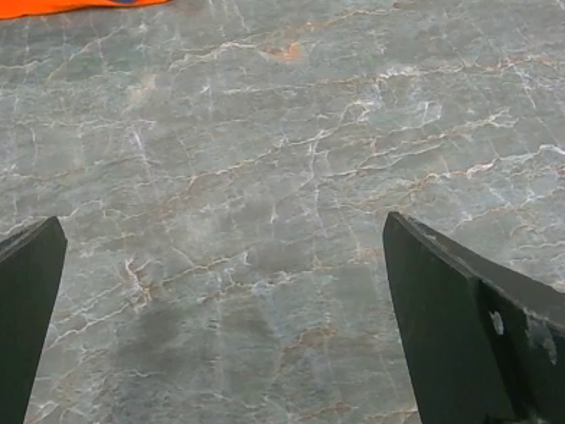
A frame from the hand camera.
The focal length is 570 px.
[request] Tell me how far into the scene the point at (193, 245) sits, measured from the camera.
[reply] 23.7 centimetres
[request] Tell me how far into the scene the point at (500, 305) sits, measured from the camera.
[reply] 9.2 centimetres
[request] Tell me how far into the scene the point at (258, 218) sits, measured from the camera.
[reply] 24.4 centimetres
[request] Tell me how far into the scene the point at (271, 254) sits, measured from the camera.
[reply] 23.6 centimetres
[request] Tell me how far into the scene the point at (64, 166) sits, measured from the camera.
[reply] 25.5 centimetres
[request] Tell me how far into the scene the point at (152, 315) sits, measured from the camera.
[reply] 22.3 centimetres
